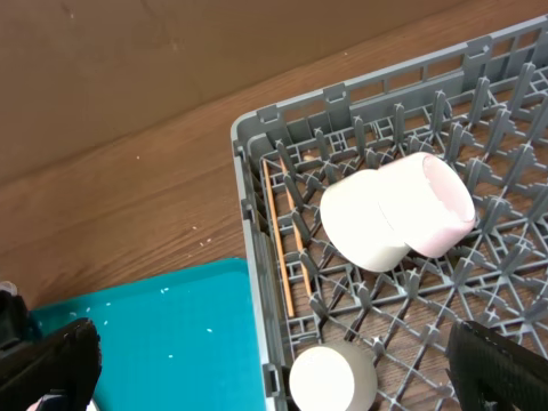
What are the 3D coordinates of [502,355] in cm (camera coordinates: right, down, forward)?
(4.6, 3.0, 7.4)

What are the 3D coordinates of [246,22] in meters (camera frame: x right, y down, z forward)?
(-0.044, -0.291, 0.585)

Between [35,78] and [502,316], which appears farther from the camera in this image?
[35,78]

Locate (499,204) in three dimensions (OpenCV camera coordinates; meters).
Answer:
(0.245, -0.001, 0.400)

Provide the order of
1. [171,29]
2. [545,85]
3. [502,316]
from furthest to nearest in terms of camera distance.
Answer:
1. [171,29]
2. [545,85]
3. [502,316]

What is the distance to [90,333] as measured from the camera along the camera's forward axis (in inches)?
3.61

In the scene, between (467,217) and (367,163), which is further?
(367,163)

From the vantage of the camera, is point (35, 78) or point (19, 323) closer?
point (19, 323)

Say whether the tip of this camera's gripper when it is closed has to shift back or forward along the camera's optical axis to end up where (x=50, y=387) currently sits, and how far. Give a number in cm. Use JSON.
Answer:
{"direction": "back", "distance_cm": 1.9}

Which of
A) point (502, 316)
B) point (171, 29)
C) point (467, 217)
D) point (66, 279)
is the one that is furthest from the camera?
point (66, 279)

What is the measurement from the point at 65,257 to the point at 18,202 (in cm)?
20.3

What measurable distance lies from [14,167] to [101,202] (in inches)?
9.27

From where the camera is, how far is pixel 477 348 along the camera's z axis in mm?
82

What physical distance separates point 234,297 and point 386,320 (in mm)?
199

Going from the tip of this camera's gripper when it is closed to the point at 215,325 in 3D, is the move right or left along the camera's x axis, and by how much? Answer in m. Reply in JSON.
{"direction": "left", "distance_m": 0.078}

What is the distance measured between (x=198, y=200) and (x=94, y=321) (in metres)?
0.239

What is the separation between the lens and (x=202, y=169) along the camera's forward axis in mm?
631

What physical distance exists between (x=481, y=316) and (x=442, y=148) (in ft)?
0.740

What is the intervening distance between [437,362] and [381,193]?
0.197m

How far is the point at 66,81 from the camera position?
23.75 inches

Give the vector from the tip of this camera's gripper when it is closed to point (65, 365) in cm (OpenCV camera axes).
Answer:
(-4.5, 0.1, -1.5)

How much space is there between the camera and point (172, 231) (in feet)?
1.939

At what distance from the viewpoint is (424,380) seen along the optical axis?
0.399 metres

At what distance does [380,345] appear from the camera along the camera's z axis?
41.8cm

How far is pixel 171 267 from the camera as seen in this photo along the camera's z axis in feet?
1.837

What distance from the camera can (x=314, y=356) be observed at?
32.8 cm

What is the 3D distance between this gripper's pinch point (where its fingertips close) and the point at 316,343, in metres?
0.376
